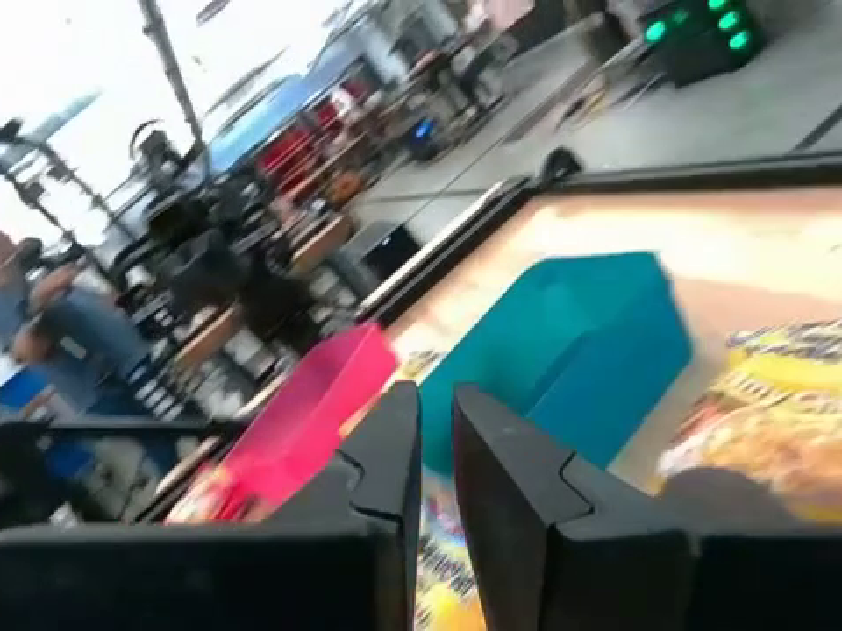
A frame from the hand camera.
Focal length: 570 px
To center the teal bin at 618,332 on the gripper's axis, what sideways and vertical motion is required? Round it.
right: 12 cm and down: 7 cm
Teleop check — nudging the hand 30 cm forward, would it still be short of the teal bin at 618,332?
no
